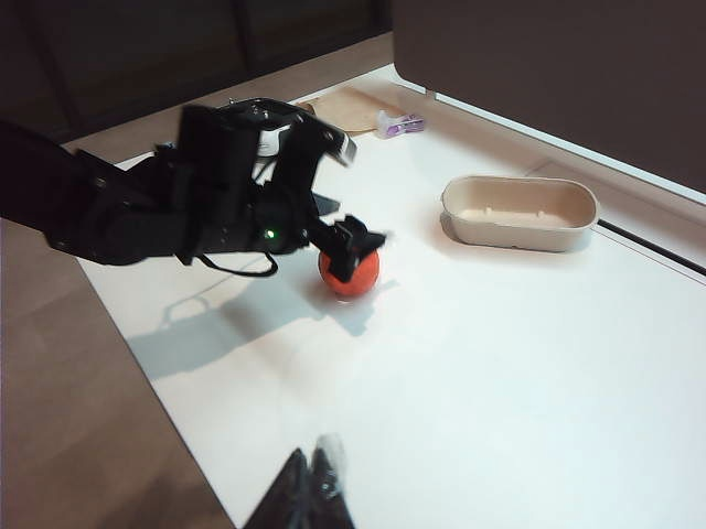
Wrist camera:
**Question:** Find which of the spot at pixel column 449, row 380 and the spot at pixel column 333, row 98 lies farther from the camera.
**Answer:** The spot at pixel column 333, row 98

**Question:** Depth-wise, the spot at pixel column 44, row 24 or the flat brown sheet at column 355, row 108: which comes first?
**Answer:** The flat brown sheet at column 355, row 108

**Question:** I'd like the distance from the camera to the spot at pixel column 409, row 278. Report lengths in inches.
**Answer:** 24.3 inches

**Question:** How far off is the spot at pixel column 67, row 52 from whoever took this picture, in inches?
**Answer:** 91.6 inches

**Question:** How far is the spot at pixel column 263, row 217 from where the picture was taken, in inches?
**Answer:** 17.5 inches

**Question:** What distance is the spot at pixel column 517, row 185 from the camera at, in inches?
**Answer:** 27.0 inches

